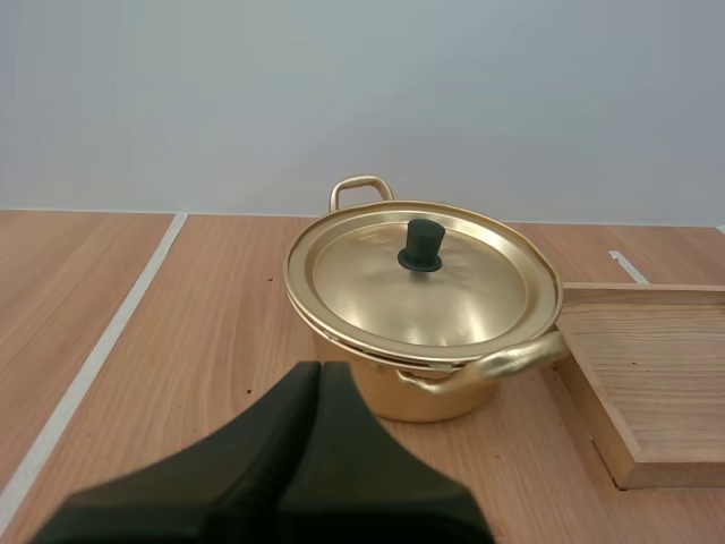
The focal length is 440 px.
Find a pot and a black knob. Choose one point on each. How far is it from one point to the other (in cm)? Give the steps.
Pot: pixel (424, 294), depth ≈ 25.1 cm
Black knob: pixel (419, 255), depth ≈ 26.4 cm
Gap in the image plane ≈ 2.2 cm
Depth gap = 26.4 − 25.1 = 1.3 cm
Distance = √(gap in the image plane² + depth gap²) = √(2.2² + 1.3²) = 2.6 cm
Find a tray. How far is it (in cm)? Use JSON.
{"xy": [642, 376], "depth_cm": 29.7}
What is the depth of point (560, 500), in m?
0.231
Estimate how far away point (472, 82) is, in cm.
40.7
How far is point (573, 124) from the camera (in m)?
0.436
